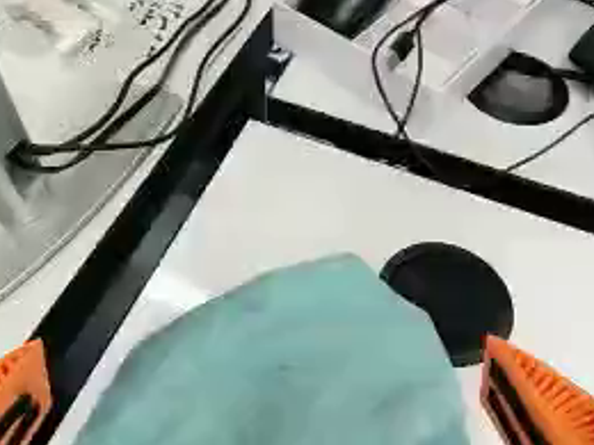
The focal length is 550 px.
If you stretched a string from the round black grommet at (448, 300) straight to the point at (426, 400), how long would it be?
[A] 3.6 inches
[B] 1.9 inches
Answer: [A]
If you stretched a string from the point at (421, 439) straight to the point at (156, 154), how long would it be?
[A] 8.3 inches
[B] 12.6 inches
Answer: [B]
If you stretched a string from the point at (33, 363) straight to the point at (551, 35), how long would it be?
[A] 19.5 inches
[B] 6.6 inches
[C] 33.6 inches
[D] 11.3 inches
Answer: [A]
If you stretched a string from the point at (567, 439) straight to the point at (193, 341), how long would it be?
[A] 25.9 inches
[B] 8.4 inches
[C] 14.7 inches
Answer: [B]
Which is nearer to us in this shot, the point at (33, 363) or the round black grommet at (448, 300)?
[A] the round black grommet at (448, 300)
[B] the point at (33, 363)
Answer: [B]
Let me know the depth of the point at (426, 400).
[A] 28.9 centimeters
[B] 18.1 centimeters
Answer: [A]
